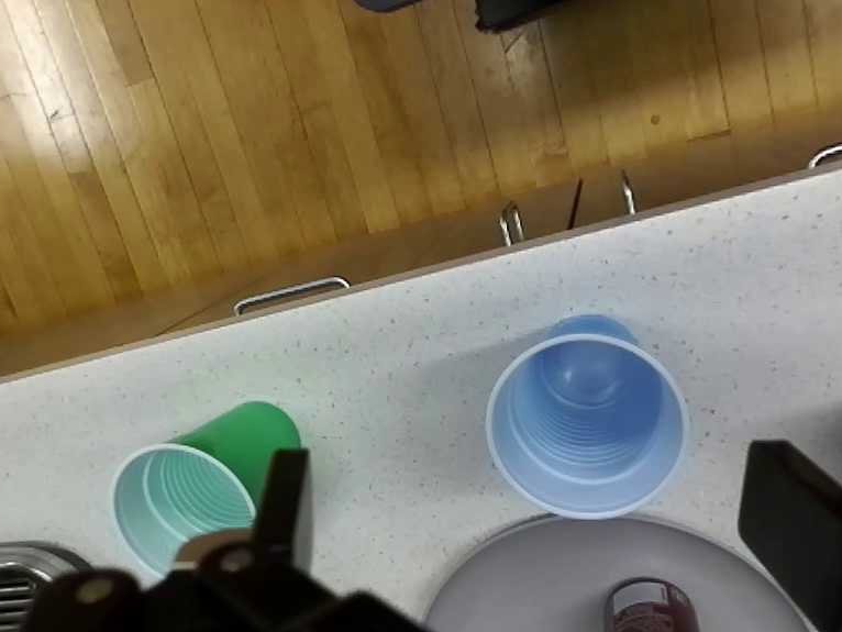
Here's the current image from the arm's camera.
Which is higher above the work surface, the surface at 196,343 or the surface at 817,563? the surface at 817,563
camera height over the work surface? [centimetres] 48 centimeters
